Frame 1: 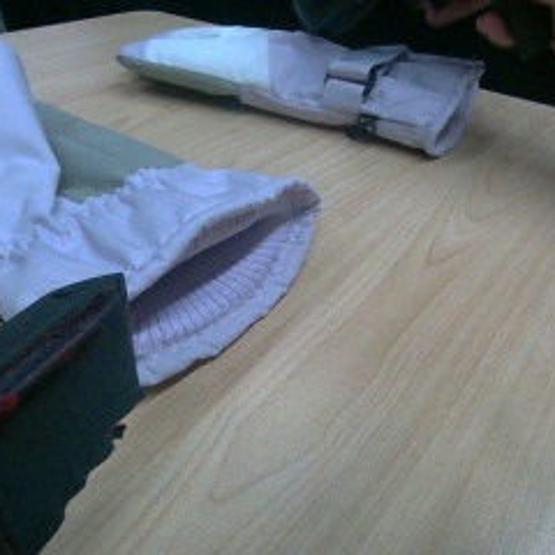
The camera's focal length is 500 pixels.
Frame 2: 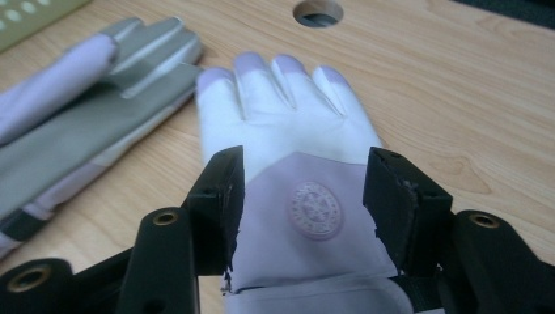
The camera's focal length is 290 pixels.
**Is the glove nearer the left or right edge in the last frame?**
Left.

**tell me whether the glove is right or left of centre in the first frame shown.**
Right.

